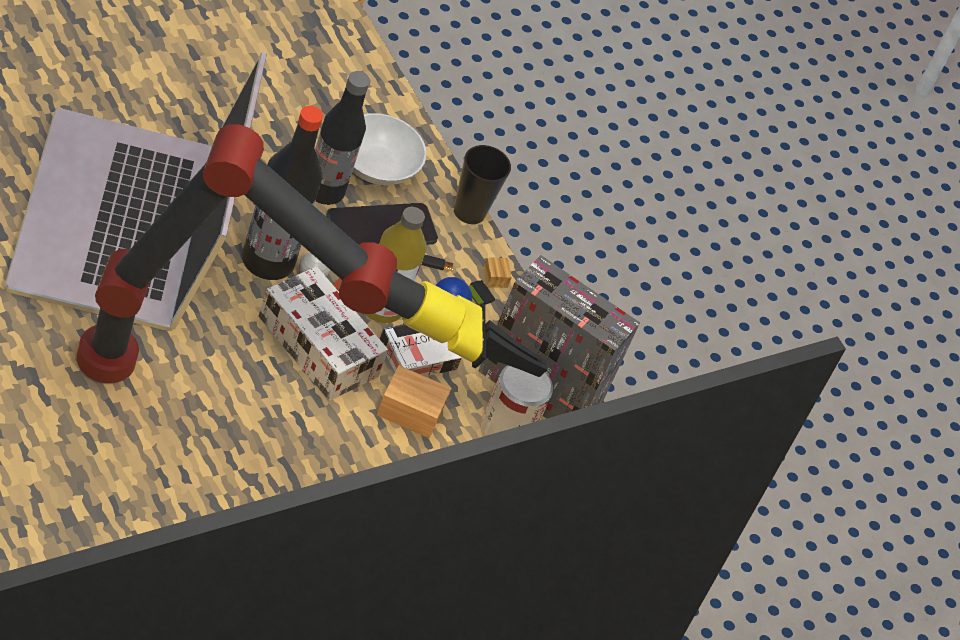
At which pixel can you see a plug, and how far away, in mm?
[437,263], 3937 mm

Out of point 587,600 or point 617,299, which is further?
point 617,299

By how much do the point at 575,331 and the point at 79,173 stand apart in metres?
0.74

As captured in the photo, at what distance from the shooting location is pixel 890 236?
5135 mm

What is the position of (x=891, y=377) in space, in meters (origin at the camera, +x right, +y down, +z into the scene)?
(0.726, 0.101, 4.916)

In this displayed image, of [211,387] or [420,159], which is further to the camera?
[420,159]

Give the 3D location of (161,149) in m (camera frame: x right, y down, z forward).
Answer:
(-0.450, -0.241, 3.937)

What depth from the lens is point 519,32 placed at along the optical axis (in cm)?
522.8

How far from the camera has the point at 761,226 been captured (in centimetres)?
506.8

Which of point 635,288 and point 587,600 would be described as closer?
point 587,600

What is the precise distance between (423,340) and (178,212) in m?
0.52

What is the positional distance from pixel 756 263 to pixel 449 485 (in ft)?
6.43

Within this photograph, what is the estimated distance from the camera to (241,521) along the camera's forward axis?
298.0 centimetres

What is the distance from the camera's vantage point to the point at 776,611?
4.53m

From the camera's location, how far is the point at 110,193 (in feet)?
12.67

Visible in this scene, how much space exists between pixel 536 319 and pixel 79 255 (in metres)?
0.63

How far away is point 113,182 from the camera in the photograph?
387.7 centimetres

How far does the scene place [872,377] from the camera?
4.91 meters
